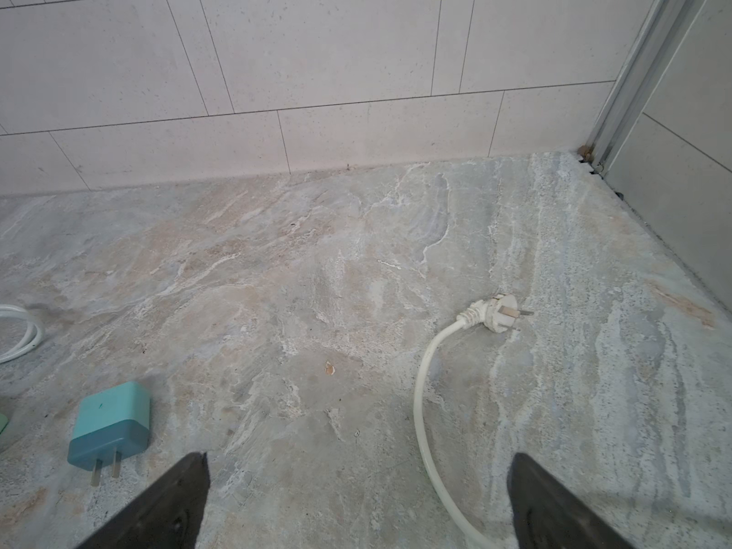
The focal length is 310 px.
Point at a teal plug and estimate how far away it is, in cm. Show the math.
Pixel: (110, 431)
Opposite edges: (81, 400), (135, 454)
Size in the image = √((135 - 81)² + (454 - 400)²) = 76 px
True size ≈ 5.7 cm
Distance = focal length · true size / size in the image = 310 · 5.7 / 76 = 23.2 cm
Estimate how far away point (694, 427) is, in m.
0.214
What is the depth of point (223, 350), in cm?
27.9
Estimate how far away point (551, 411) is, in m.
0.227
